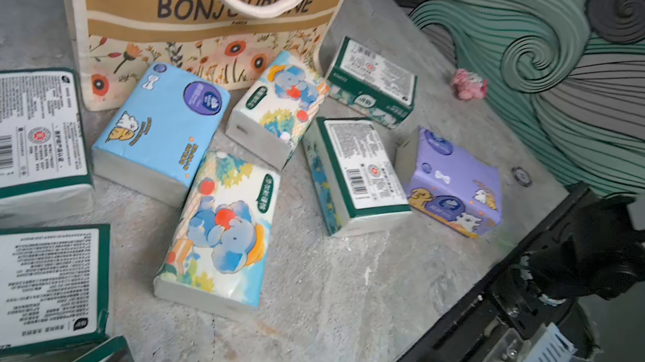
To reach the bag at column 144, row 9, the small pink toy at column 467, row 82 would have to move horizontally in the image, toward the left.
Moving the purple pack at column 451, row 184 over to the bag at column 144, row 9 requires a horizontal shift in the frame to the left.
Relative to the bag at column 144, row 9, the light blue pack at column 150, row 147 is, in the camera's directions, 0.008 m to the right, 0.132 m down and 0.005 m back.
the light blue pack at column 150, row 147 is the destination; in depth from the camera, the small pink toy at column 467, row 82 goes closer
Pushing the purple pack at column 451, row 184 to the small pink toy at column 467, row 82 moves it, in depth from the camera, farther
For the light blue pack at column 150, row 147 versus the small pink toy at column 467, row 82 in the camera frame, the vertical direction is down.
